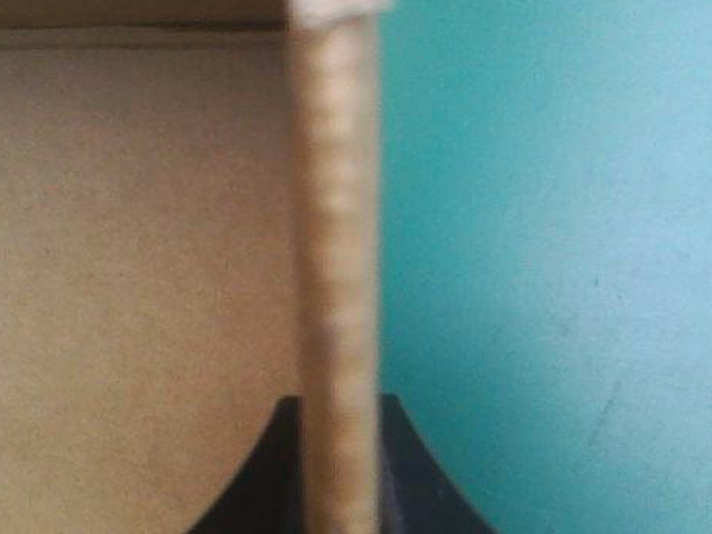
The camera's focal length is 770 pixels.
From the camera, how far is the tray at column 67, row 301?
17.9 centimetres.
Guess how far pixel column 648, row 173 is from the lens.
30.4 centimetres.
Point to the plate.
I can't tell, because I don't see any plate.
